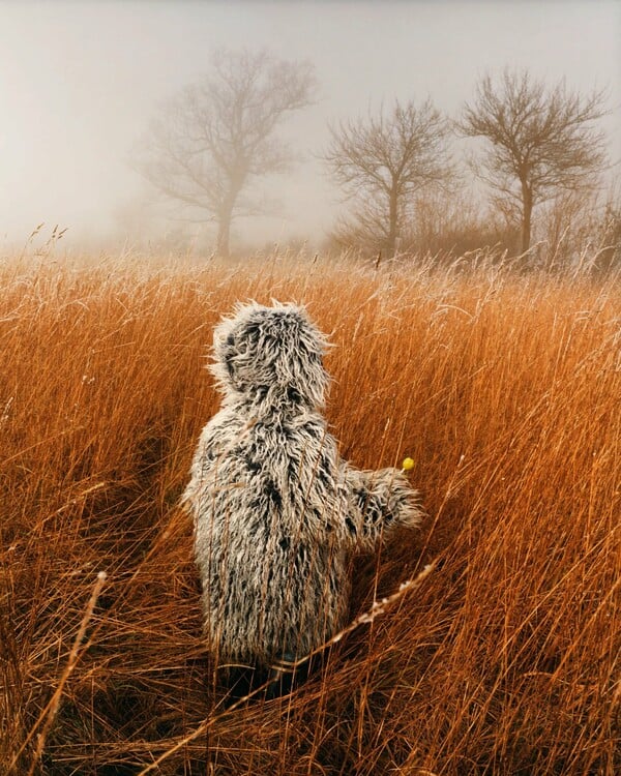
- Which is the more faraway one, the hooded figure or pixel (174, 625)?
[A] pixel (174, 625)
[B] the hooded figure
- A
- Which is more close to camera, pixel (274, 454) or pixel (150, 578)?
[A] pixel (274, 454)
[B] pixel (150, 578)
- A
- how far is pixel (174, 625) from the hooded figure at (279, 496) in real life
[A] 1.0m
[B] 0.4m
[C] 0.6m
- A
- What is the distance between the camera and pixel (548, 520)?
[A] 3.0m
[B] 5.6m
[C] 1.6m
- A
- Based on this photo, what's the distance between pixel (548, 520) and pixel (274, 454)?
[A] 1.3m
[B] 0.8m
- A
